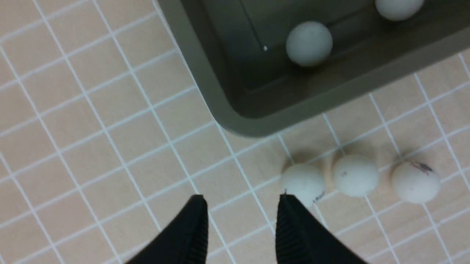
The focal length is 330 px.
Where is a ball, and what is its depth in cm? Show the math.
Location: (309, 43)
Edge pixels: (286, 44), (332, 44)
Apparent size = 332 - 286 = 46 px
Real size ≈ 3.9 cm
Depth = focal length * real size / apparent size = 330 * 3.9 / 46 = 28.0 cm
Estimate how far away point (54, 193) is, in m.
0.312
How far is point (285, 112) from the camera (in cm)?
22.6
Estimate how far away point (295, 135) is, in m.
0.317
